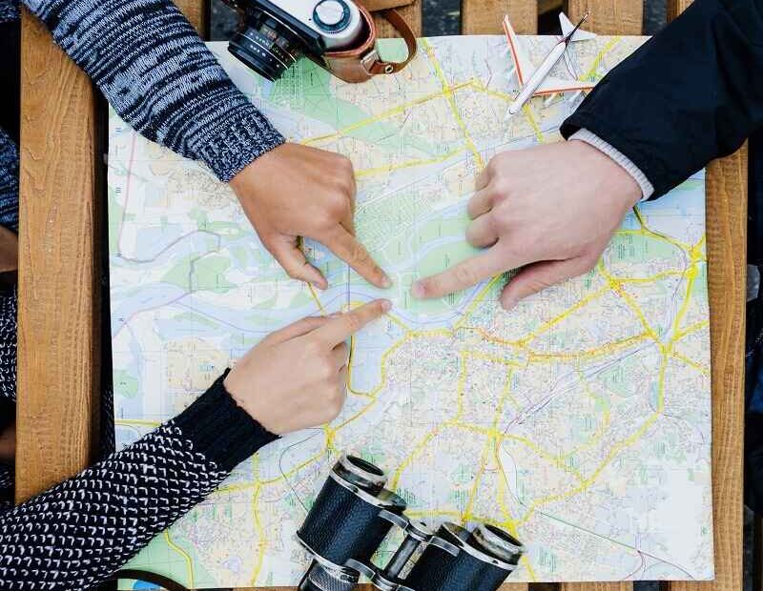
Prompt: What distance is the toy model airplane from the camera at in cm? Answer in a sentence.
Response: Measured from the camera, the toy model airplane is 79.8 centimetres away.

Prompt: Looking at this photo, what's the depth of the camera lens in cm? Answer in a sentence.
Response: The distance between the camera and the camera lens comes out to 75.0 centimetres.

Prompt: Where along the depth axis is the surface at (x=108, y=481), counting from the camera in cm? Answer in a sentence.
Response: The distance between the camera and the surface at (x=108, y=481) comes out to 77.2 centimetres.

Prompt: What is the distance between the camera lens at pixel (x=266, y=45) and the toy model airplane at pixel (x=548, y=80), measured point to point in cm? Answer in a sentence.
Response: Measured point to point, the camera lens at pixel (x=266, y=45) and the toy model airplane at pixel (x=548, y=80) are 21.9 centimetres apart.

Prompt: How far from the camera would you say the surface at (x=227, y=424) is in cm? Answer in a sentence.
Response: The surface at (x=227, y=424) lies at roughly 77.7 centimetres from the camera.

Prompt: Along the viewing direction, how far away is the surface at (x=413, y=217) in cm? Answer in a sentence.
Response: The scene depth at the surface at (x=413, y=217) is 80.1 centimetres.

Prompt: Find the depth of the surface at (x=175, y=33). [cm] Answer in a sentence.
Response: In this image, the depth of the surface at (x=175, y=33) is roughly 76.8 centimetres.

